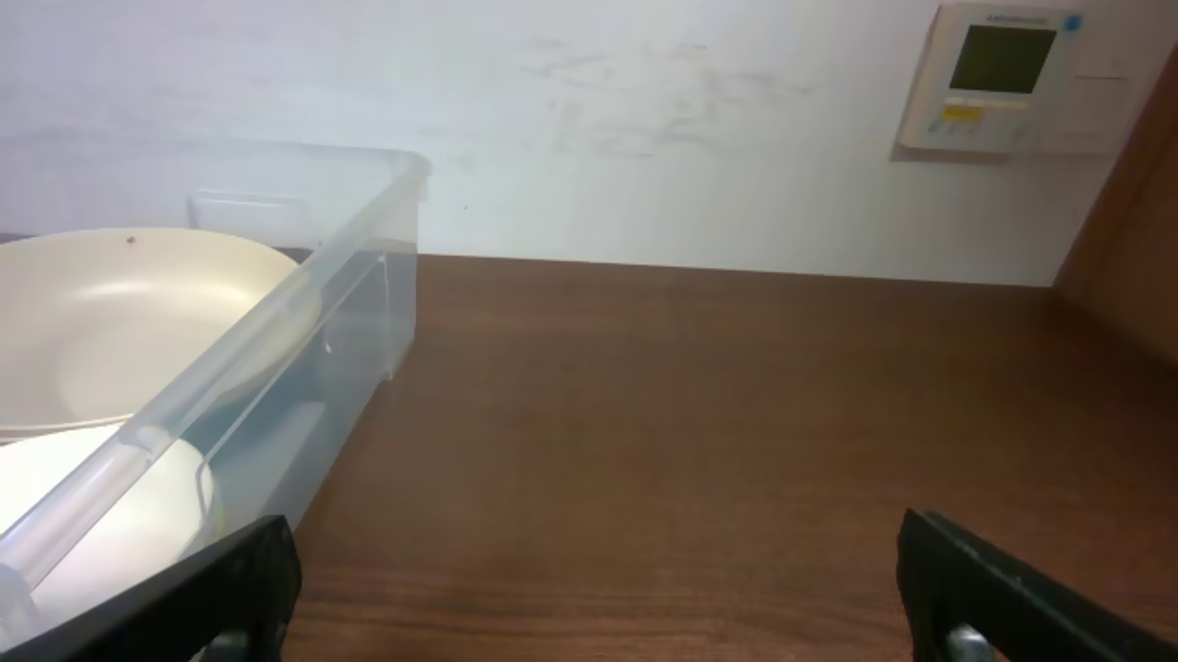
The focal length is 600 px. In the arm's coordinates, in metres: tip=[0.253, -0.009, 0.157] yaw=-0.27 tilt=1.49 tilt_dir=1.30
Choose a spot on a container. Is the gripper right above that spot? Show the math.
Container: pixel (321, 201)
Going straight down, the gripper lands: below the image
Gap right in the image ≈ -0.191 m
Gap up in the image ≈ 0.355 m
Image right, in the arm's axes = (cos(yaw), sin(yaw)) = (cos(-0.27), sin(-0.27)) = (0.964, -0.267)
Image up, in the arm's axes = (-sin(yaw), cos(yaw)) = (0.267, 0.964)
Move = gap right × image right + gap up × image up = -0.191 × (0.964, -0.267) + 0.355 × (0.267, 0.964) = (-0.089, 0.393) m
Goal = tip + move = (0.253, -0.009) + (-0.089, 0.393) = (0.164, 0.384) m
Distance to move = √((-0.089)² + 0.393²) = 0.403 m
Lined up (within 0.02 m)? 0.403 ≥ 0.02, so no
